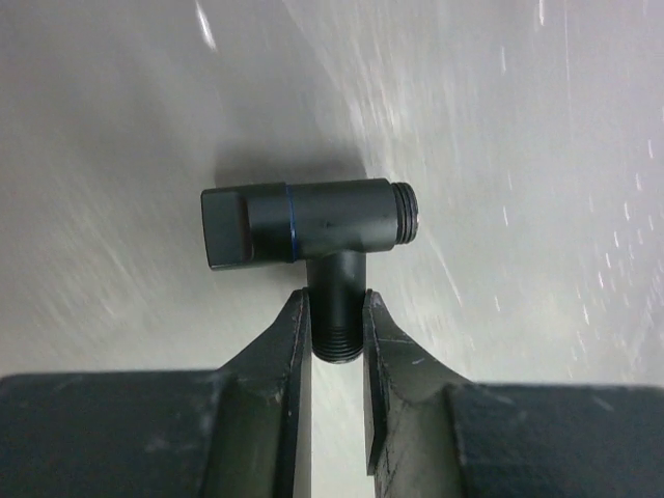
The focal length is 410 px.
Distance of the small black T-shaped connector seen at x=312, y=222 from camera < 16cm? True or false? true
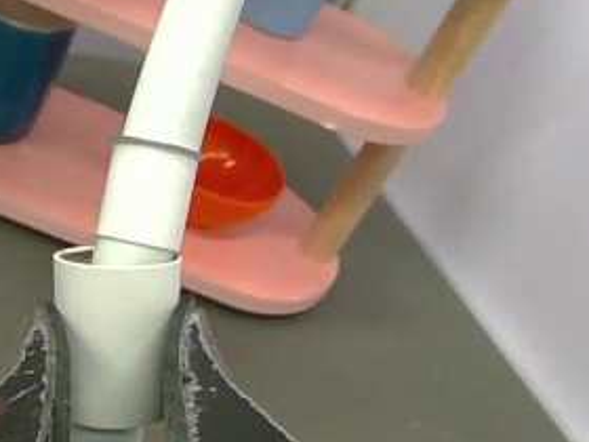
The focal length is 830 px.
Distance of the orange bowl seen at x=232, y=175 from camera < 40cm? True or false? false
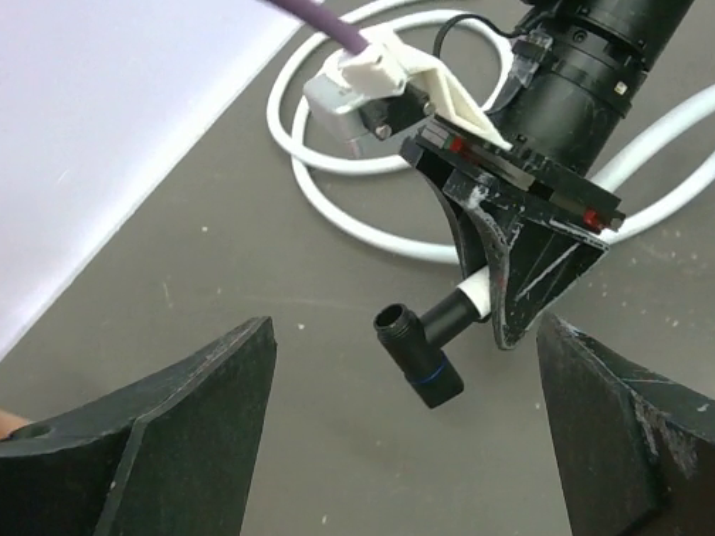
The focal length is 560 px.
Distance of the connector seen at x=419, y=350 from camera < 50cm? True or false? true
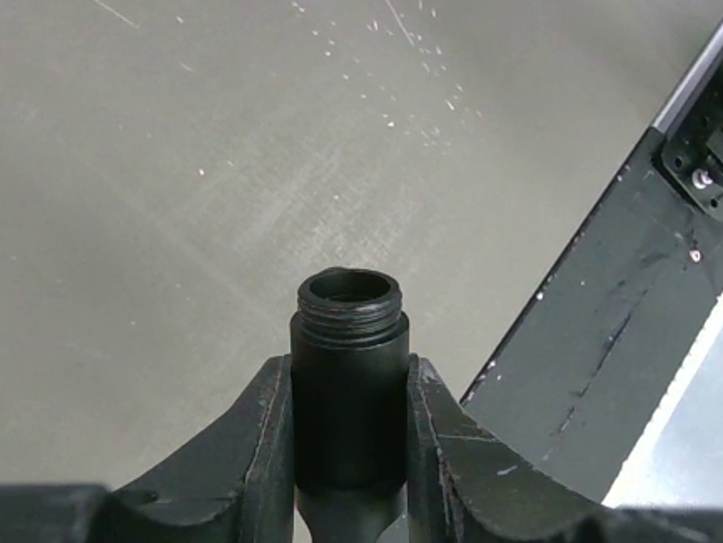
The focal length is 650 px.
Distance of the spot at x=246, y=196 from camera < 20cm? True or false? false
